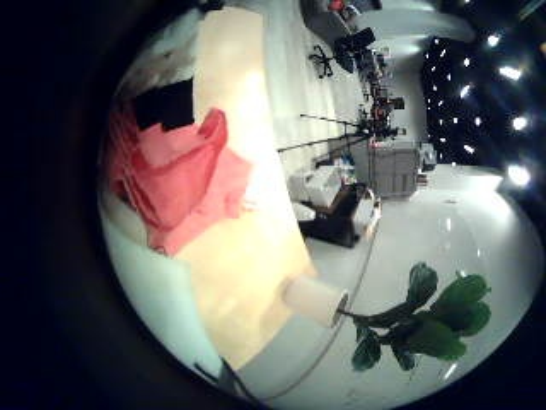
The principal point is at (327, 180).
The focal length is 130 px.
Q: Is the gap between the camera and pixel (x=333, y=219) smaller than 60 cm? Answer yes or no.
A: no
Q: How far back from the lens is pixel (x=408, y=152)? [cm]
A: approx. 162 cm
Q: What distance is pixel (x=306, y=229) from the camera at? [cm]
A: approx. 148 cm
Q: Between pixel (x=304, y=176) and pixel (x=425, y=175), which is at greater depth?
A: pixel (x=425, y=175)
